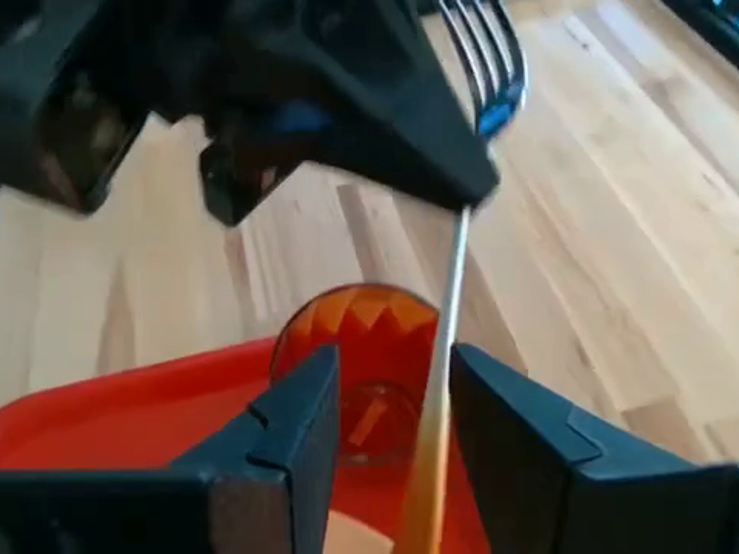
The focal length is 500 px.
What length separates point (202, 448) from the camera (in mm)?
63

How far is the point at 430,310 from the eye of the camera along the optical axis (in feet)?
0.805

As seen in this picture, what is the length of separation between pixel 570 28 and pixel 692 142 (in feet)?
0.636

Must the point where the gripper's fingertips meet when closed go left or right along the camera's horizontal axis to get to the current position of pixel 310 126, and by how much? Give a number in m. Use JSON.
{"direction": "left", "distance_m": 0.025}

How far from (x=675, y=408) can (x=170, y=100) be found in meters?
0.344

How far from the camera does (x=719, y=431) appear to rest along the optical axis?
0.320 metres

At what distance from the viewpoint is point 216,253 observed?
41.8cm

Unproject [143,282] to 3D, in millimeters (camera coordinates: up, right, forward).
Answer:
(-4, -186, 407)

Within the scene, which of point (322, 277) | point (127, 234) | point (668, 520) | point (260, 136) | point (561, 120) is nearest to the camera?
point (668, 520)

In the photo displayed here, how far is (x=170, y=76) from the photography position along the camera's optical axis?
14.5 cm

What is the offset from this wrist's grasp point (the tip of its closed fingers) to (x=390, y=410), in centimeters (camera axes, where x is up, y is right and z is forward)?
(-6.8, 0.6, 22.0)

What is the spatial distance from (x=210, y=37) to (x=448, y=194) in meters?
0.080

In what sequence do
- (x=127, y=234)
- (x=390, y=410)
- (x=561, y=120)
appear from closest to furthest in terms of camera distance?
(x=390, y=410), (x=127, y=234), (x=561, y=120)

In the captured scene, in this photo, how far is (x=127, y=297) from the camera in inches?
15.72

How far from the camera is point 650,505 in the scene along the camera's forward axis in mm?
47

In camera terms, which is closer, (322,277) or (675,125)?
(322,277)

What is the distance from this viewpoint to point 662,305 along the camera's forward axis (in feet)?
1.213

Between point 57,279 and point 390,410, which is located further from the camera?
point 57,279

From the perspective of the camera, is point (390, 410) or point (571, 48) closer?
point (390, 410)

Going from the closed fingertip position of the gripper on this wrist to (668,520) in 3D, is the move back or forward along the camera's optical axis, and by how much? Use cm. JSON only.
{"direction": "back", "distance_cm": 6.5}

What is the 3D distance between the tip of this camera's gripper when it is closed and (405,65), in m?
0.083

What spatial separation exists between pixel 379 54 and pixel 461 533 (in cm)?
26.9

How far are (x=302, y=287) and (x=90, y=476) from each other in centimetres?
36.3

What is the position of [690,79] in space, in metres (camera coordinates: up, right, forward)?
(0.194, 0.313, 0.498)

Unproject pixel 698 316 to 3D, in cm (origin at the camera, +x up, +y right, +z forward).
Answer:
(-2.8, 23.4, 36.4)

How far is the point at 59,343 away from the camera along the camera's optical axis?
379mm

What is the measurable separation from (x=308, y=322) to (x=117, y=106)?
0.137m
